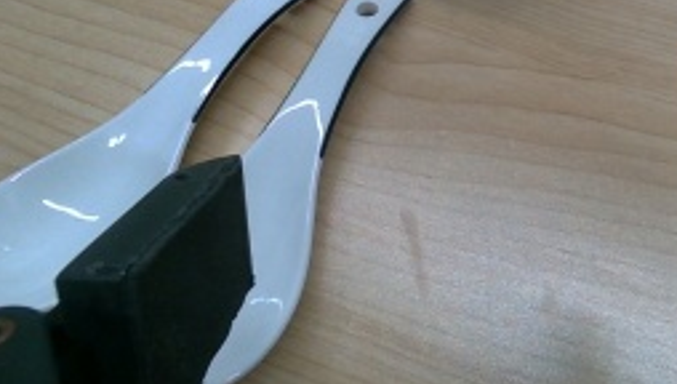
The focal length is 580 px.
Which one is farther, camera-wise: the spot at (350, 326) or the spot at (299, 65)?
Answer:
spot at (299, 65)
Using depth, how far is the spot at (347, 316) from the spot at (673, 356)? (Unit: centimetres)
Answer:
8
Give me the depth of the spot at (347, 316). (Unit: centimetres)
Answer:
14
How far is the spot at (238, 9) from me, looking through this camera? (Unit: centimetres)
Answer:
18
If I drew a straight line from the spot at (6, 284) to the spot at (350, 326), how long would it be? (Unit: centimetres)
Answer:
8
